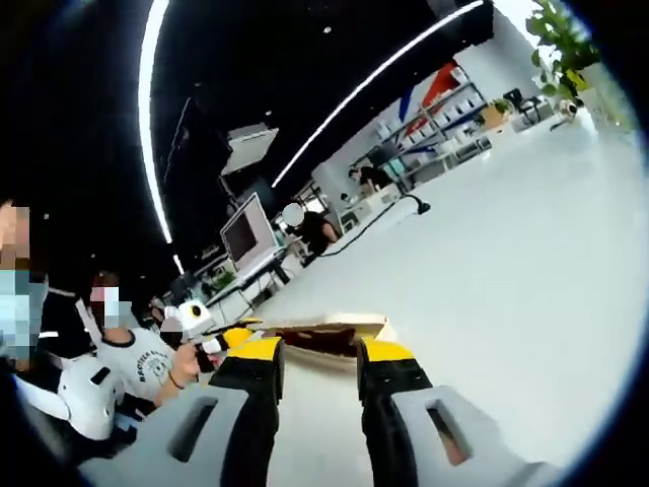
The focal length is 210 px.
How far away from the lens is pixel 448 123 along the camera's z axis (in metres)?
3.449

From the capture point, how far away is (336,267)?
0.570 meters

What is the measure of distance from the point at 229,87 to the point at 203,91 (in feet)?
1.182

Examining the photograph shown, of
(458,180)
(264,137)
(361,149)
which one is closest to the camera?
(458,180)

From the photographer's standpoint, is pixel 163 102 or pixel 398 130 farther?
pixel 398 130

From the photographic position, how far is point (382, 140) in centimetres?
473.3

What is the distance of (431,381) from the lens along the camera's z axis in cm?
10.1

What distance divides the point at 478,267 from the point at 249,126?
3535mm

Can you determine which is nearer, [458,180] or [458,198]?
[458,198]

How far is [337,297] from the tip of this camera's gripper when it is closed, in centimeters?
23.2

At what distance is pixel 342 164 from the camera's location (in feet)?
18.665

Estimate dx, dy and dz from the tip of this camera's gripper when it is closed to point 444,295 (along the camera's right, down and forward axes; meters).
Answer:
(0.104, -0.005, 0.046)

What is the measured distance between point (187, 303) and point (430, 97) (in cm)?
540.4

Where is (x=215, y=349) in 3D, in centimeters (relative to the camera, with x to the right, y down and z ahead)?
(-17.3, 17.4, 28.6)

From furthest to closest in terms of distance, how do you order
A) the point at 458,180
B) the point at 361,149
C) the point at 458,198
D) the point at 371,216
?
the point at 361,149 > the point at 371,216 > the point at 458,180 > the point at 458,198

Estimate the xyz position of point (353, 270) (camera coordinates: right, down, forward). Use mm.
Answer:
(66, 59, 445)

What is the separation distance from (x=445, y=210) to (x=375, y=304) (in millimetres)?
282

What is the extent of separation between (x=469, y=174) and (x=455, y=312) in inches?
23.84

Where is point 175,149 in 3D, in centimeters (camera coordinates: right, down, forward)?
(-68.0, -43.2, 75.9)

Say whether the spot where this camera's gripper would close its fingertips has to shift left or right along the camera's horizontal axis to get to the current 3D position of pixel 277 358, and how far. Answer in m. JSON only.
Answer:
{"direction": "left", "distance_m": 0.032}

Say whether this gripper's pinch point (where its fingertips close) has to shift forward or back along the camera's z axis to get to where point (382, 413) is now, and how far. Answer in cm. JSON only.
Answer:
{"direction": "back", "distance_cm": 7.9}

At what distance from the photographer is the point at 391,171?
3.751 m

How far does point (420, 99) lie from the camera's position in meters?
3.769

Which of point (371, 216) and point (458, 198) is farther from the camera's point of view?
point (371, 216)

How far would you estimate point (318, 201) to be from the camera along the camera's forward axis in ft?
20.123

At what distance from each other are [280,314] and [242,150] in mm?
3250

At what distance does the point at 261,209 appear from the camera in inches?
31.55
